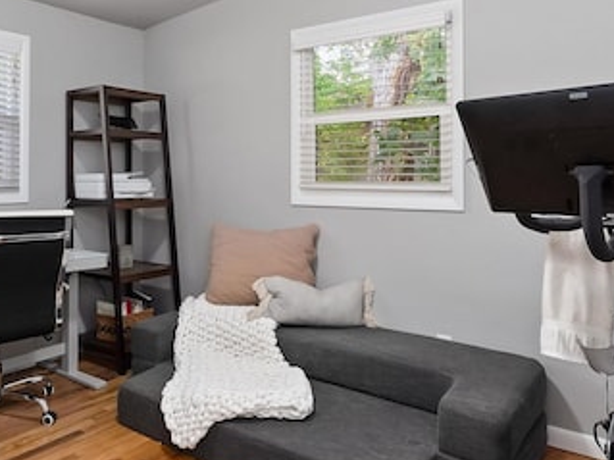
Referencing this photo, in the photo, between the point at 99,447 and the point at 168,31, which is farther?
the point at 168,31

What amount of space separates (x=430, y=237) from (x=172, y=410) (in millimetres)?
1536

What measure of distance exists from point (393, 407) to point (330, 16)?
2.15 meters

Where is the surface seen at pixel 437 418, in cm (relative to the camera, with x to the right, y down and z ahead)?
(53, 77, 244)

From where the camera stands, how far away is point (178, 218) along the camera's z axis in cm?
407

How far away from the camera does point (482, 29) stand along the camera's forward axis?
273 cm

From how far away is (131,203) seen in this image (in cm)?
363

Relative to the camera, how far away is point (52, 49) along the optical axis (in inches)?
139

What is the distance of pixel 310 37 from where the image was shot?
327 cm

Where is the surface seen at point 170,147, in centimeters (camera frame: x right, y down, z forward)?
(-104, -63, 404)

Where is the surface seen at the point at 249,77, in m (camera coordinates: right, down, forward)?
(-0.39, -1.02, 3.59)

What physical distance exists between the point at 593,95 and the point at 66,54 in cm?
351

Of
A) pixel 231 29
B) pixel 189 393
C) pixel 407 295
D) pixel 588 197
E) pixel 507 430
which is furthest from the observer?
pixel 231 29

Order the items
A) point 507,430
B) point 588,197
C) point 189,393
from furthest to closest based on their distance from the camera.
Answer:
point 189,393
point 507,430
point 588,197

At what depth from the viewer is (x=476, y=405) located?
7.20ft

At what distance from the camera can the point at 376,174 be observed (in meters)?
3.18

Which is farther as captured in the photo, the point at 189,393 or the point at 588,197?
the point at 189,393

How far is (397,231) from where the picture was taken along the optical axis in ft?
10.1

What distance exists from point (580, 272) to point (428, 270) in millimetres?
924

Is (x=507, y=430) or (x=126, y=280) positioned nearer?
(x=507, y=430)

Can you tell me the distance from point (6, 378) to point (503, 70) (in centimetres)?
332

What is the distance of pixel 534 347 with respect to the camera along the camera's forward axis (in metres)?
2.72

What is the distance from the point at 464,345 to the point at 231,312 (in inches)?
48.0
